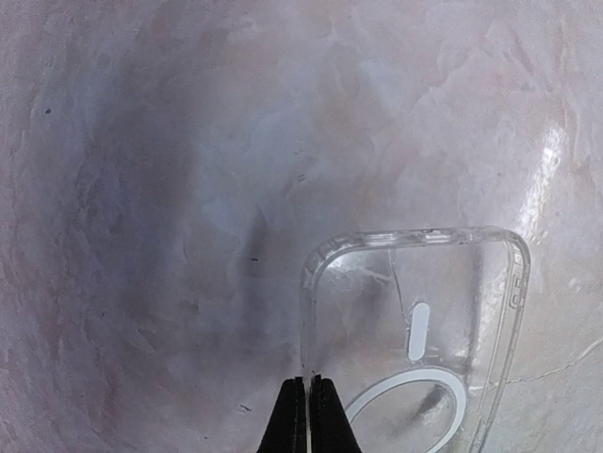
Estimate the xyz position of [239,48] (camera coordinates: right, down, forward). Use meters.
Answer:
(-0.026, -0.073, 0.122)

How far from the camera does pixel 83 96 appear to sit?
0.138 m

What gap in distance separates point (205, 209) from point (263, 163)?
0.031 meters

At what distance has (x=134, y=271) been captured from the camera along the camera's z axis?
0.467ft

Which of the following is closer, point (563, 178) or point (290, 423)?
point (290, 423)

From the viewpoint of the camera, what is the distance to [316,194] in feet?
0.407

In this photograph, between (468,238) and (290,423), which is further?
(468,238)

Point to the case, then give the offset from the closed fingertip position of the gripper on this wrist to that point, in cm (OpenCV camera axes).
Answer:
[415,311], offset (4.0, -2.0, 2.1)

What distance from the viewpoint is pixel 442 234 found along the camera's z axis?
0.379 ft

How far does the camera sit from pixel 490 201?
11.3cm

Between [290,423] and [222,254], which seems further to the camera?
[222,254]

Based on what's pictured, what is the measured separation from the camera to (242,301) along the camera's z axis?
0.134 meters

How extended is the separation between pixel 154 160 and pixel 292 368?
0.108 m

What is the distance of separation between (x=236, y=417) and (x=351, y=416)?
57 millimetres

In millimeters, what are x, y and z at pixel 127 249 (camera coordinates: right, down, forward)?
(-82, 10, 142)

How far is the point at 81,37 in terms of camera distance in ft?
0.443

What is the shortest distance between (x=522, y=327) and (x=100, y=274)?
0.653 feet

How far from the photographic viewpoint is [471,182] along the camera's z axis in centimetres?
11.4
